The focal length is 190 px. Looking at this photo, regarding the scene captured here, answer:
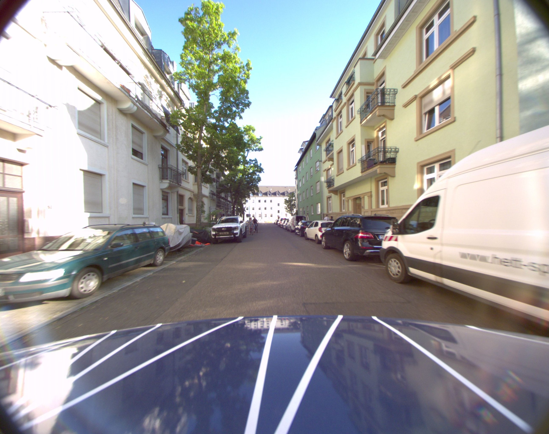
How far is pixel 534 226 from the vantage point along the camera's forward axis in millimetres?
2227

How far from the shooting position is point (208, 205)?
2565 cm

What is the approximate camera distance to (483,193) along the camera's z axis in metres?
2.80

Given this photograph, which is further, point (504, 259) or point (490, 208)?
point (490, 208)

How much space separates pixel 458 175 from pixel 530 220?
123cm

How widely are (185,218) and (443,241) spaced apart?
18761mm

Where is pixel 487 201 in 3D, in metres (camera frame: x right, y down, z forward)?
(3.01, -0.25, 2.73)

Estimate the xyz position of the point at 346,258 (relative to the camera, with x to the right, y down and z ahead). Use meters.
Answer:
(2.62, 1.43, 7.10)

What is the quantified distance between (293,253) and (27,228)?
9.42 meters

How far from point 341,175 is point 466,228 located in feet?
45.5

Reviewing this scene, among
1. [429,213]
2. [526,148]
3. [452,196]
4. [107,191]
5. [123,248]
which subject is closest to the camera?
[526,148]

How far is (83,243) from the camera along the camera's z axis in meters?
5.52

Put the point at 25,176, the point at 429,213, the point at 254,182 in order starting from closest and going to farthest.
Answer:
the point at 429,213 < the point at 25,176 < the point at 254,182

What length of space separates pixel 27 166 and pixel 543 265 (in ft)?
38.5

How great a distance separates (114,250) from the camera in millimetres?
4749

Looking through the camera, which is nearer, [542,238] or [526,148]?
[542,238]

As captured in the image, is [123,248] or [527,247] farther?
[123,248]

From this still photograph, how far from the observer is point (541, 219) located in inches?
85.7

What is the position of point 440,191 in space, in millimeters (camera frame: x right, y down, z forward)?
(3046, -500, 3553)

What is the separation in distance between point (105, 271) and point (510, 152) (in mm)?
7685

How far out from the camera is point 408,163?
393 inches

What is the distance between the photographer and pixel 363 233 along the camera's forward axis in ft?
20.8

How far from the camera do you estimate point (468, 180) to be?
3049 millimetres
